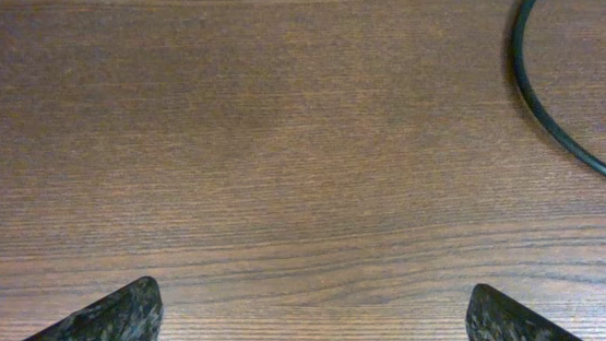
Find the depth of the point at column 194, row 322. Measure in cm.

approx. 19.7cm

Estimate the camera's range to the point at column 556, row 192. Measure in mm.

approx. 186mm

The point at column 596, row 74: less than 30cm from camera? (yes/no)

yes

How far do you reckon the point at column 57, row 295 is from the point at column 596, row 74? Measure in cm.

approx. 32.8cm

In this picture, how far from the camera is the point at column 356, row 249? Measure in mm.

approx. 193mm

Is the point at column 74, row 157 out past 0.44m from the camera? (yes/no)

no

